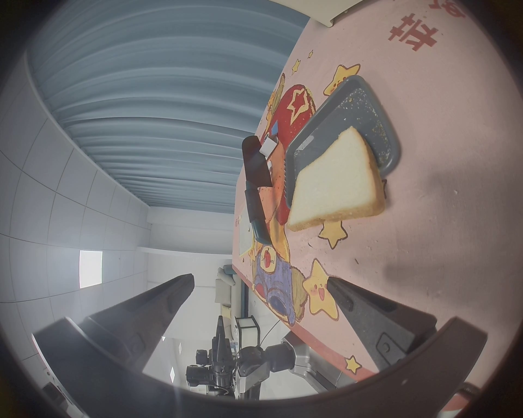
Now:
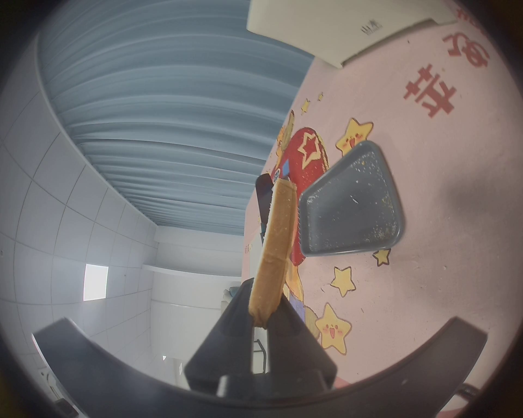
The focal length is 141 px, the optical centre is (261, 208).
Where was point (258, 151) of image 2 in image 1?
[248, 124]
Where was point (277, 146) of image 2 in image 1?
[268, 110]
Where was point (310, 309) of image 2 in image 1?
[297, 269]
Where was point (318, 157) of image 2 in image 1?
[306, 108]
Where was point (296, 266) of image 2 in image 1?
[282, 225]
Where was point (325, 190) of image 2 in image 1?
[312, 137]
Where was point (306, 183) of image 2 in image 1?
[293, 136]
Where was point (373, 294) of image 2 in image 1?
[369, 239]
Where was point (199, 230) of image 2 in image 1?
[191, 210]
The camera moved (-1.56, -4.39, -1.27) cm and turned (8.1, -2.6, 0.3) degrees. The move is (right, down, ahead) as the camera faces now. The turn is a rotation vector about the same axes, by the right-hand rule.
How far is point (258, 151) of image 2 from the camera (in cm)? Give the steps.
Same point in image 1: (248, 124)
Lens distortion: too large to triangulate
Estimated depth ~ 113.4 cm
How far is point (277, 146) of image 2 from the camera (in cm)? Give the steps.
Same point in image 1: (268, 110)
Lens distortion: too large to triangulate
Estimated depth ~ 44.9 cm
